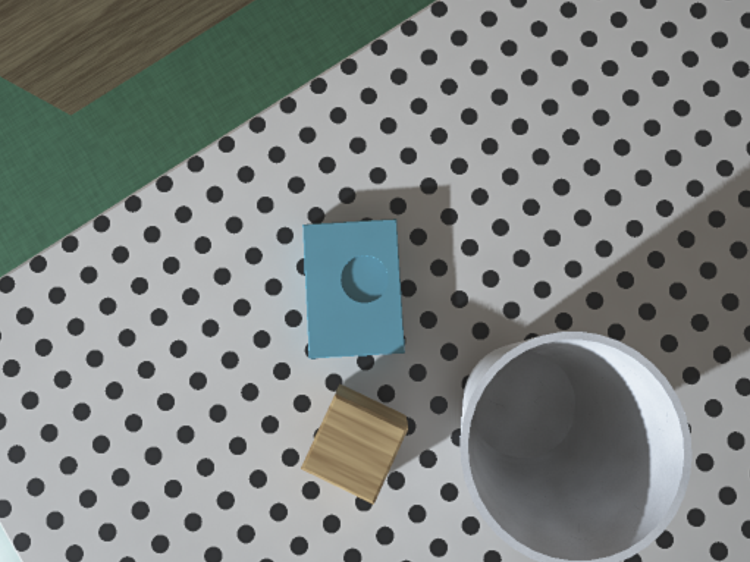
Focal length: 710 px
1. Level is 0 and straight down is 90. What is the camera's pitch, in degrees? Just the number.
89
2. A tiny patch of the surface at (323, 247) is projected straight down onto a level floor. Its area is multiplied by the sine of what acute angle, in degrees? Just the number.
90
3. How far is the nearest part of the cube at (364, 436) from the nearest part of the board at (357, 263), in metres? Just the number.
0.015
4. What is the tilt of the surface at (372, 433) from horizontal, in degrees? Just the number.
0
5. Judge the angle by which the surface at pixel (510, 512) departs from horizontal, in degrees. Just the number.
83
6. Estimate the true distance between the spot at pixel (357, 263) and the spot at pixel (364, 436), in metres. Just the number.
0.086
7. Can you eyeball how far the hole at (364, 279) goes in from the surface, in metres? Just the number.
0.003
